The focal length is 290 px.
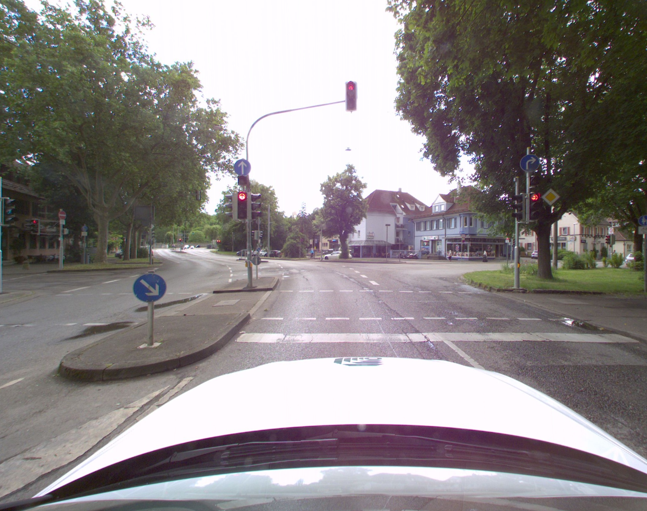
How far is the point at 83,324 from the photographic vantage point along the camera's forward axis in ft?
22.2

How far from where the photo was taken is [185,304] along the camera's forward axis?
8.95 meters

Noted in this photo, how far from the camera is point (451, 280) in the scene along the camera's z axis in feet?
45.8

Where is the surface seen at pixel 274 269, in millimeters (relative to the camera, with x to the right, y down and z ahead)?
(-3388, 960, 21974)

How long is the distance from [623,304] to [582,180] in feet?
18.6

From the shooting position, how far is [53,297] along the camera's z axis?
10.9 meters

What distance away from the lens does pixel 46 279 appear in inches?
694

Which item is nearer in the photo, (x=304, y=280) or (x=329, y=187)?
(x=304, y=280)

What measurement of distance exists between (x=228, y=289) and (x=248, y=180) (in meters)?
3.95

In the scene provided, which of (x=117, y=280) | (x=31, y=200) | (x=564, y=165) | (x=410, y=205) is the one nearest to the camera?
(x=564, y=165)

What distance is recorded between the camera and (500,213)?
1311cm

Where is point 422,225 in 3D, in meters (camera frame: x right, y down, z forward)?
(18.10, -5.42, 51.13)

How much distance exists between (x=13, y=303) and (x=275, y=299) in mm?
7725

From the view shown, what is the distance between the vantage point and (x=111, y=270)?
894 inches

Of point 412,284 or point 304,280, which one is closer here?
point 412,284

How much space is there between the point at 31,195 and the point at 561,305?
4246 centimetres

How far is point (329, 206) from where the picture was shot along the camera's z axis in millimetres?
35758

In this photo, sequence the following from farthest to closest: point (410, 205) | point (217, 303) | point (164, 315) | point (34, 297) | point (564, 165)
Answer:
point (410, 205) > point (34, 297) > point (564, 165) > point (217, 303) > point (164, 315)

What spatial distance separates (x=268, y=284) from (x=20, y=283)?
13193mm

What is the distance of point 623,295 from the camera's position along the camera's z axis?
363 inches

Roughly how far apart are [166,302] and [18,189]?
3177 cm

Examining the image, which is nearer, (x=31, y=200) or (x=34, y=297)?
(x=34, y=297)

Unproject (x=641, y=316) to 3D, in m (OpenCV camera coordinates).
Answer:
(7.19, 1.36, 5.94)
